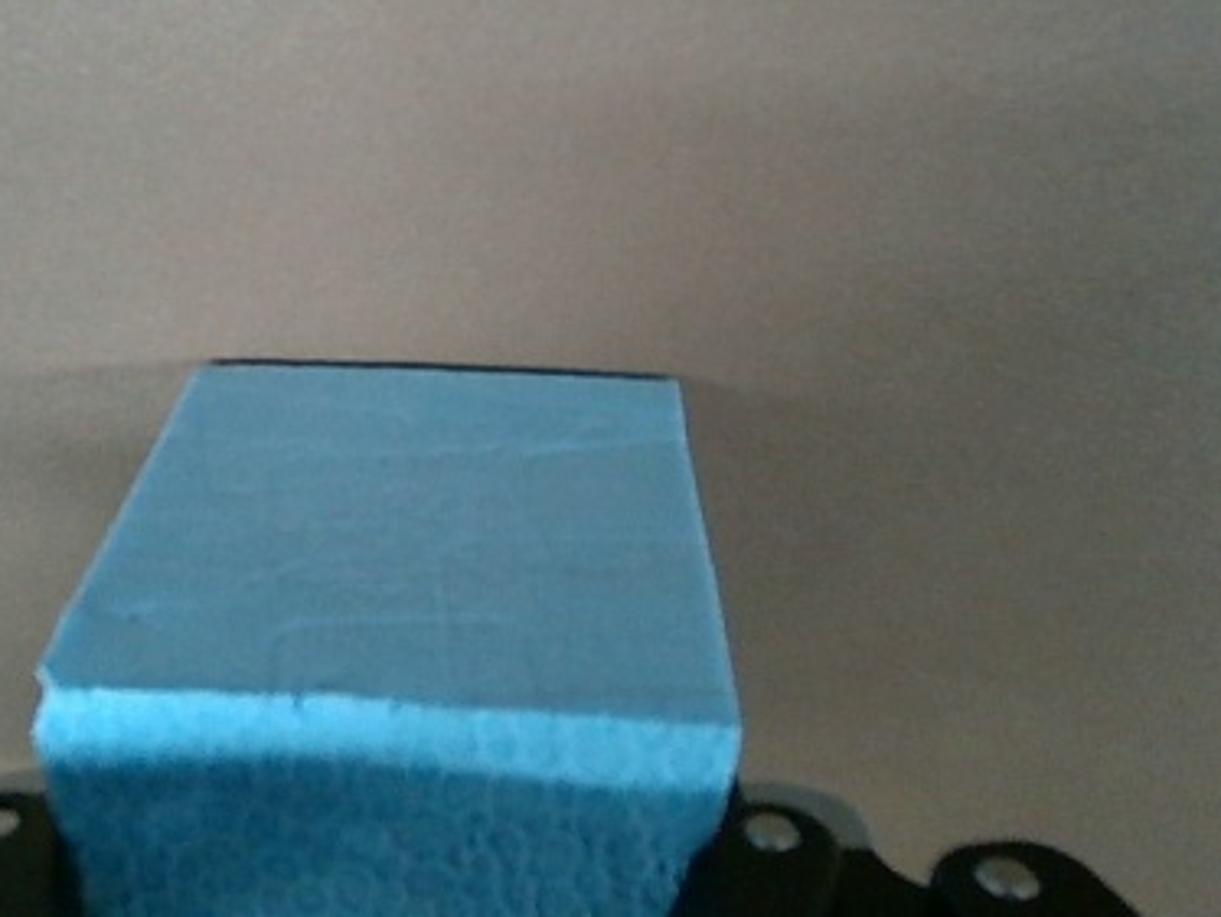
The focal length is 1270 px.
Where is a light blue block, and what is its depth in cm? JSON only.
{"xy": [390, 726], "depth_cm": 10.7}
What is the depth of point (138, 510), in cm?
12.9
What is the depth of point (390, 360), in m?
0.156
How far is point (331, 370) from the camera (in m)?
0.155
